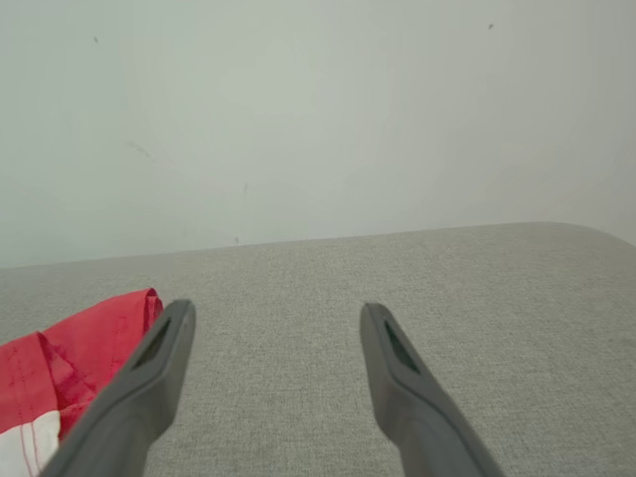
> camera to the spot at (248, 130) distance pls
(in cm) Leave out the unit.
64.5
> camera to the spot at (613, 111) distance pls
(in cm) Leave out the unit.
66.4
> camera to the spot at (447, 73) distance pls
(in cm) Leave out the unit.
62.6
> camera to the spot at (426, 411) distance pls
(in cm) Leave out the unit.
7.5
> camera to the spot at (26, 208) distance pls
(in cm) Leave out the unit.
68.0
> camera to the spot at (134, 143) distance pls
(in cm) Leave out the unit.
64.3
> Estimate the true distance between the spot at (248, 130) and the spot at (613, 111). (in cm) Leave out the unit.
55.2
> Taking depth into account, what's the distance between the spot at (31, 155) and the spot at (134, 143) (cm)? Leave out the unit.
17.7
